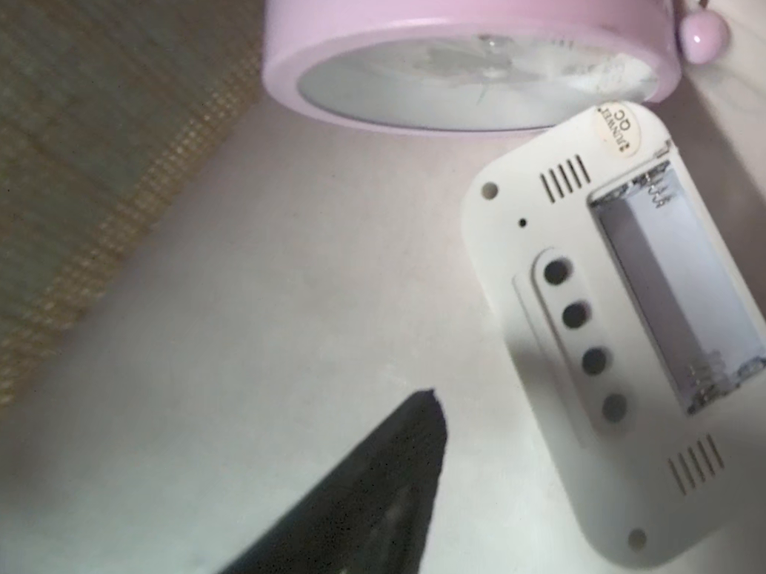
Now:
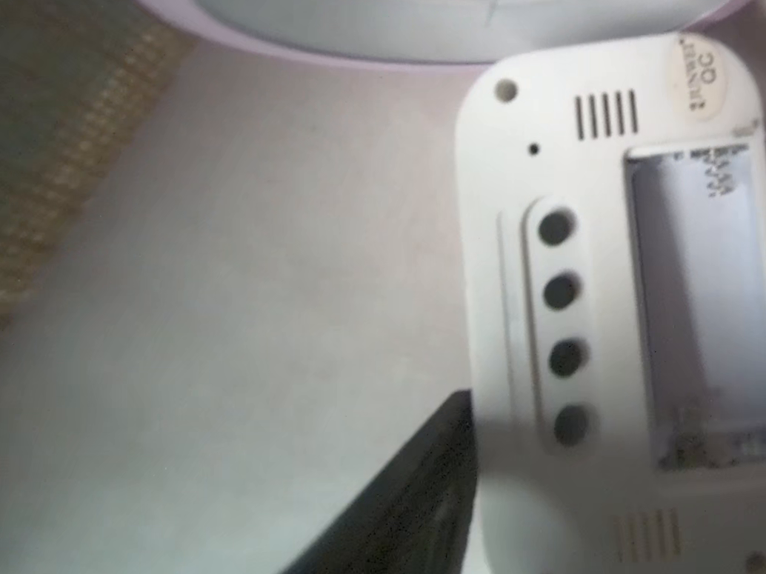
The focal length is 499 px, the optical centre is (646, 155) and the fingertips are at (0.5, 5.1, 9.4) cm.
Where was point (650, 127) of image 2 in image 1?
[598, 175]
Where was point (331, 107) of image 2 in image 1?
[349, 159]
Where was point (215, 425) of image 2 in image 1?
[230, 412]
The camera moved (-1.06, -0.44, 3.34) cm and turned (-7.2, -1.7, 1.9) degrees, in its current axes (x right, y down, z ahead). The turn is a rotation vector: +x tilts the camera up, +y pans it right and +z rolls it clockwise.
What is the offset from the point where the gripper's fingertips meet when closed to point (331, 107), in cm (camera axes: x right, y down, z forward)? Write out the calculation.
Same point in image 1: (349, 159)
Lens distortion: small
With the camera's turn undone = (349, 159) rotated by (7.2, 1.7, -1.9) degrees = (366, 106)
Disparity in x = 366 - 331 = 35 px
Pixels from centre = 366 - 646 = -280 px
Depth = (focal length * move right - pixels from centre * move ahead) / disparity = (499 * (-1.06) - (-280) * 3.34) / 35 = (-528.94 - (-935.2)) / 35 = 406.26 / 35 = 11.6 cm
Right of the camera = (x - centre x) * depth / focal length = (331 - 646) * 11.6 / 499 = -7.3 cm
Down from the camera = (y - centre y) * depth / focal length = (107 - 155) * 11.6 / 499 = -1.1 cm
From the fingertips = (right, down, depth) - fingertips = (-7.3, -1.1, 11.6) - (0.5, 5.1, 9.4) = (-7.8, -6.2, 2.2) cm
Would closing now pinch that exact spot? no
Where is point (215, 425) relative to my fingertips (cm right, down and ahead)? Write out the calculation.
Same point in image 1: (230, 412)
Lens distortion: small
With the camera's turn undone = (230, 412) rotated by (7.2, 1.7, -1.9) degrees = (283, 344)
Disparity in y = 344 - 425 = -81 px
Pixels from centre = 344 - 155 = 189 px
Depth = (focal length * move down - pixels from centre * move ahead) / disparity = (499 * (-0.44) - 189 * 3.34) / (-81) = (-219.56 - 631.26) / (-81) = -850.82 / (-81) = 10.5 cm
Right of the camera ~ -9.1 cm
Down from the camera ~ 5.3 cm
From the fingertips = (right, down, depth) - fingertips = (-9.1, 5.3, 10.5) - (0.5, 5.1, 9.4) = (-9.6, 0.2, 1.1) cm
Would closing now pinch that exact spot? no
